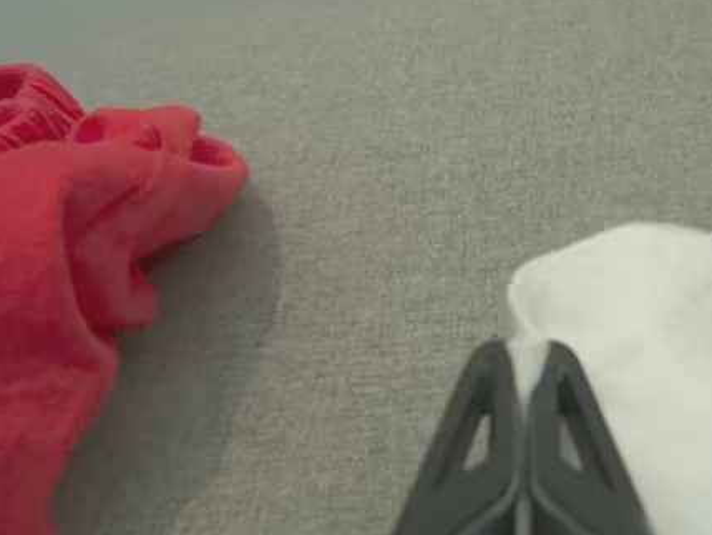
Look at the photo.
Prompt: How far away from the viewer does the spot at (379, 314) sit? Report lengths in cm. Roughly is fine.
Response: 17

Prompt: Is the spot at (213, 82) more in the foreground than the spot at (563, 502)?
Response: No

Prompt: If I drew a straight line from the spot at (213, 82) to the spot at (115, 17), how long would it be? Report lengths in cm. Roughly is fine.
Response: 44

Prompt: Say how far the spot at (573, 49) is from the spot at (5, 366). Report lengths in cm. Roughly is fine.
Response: 18

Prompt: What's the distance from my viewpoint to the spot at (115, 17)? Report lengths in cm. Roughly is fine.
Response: 68

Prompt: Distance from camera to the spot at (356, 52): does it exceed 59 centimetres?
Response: No

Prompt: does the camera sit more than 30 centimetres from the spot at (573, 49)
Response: No

